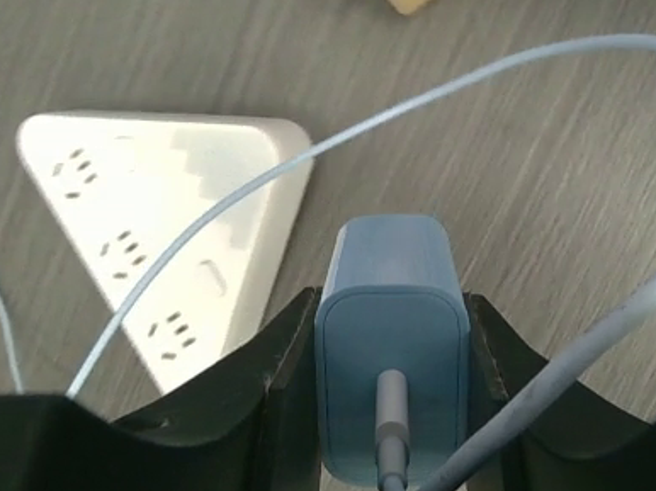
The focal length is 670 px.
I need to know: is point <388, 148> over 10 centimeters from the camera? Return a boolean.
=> True
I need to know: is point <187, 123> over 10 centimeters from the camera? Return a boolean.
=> True
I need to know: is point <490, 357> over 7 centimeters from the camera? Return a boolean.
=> True
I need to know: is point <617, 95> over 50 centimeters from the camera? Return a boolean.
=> False
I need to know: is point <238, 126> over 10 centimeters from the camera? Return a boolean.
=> True
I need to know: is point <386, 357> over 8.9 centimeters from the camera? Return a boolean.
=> True
